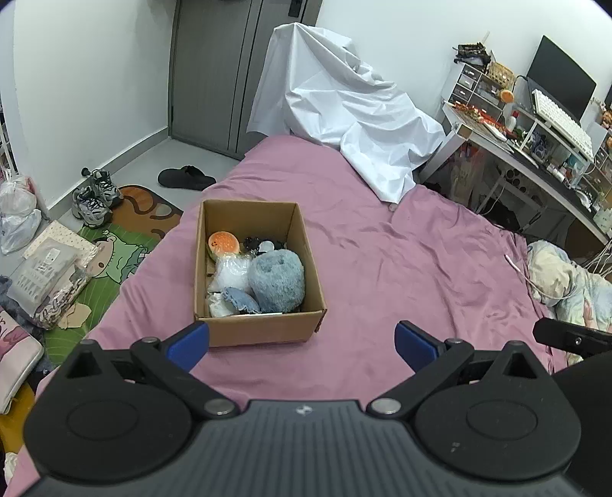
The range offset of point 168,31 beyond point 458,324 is 58.7 cm.
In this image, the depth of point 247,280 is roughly 39.8 cm.
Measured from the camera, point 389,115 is 84.0 cm away.
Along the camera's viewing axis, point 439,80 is 90.9 cm out.
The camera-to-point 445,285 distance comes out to 50.9 cm.
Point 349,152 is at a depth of 76.2 cm.
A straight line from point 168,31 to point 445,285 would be 167.1 cm long.
